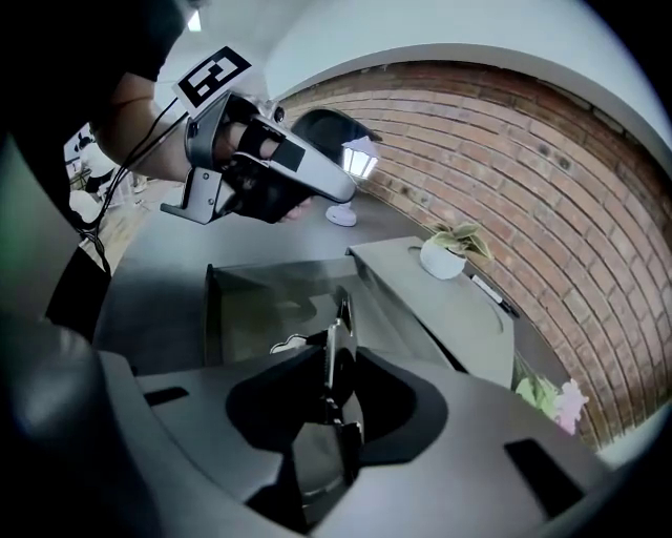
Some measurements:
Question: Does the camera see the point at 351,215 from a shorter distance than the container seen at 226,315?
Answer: no

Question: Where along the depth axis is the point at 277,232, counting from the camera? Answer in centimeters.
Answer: 27.8cm

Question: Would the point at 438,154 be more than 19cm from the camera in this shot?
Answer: yes

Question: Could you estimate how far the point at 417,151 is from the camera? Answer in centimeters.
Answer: 51.3cm

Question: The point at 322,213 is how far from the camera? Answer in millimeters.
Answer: 394mm

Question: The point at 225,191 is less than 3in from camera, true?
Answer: no

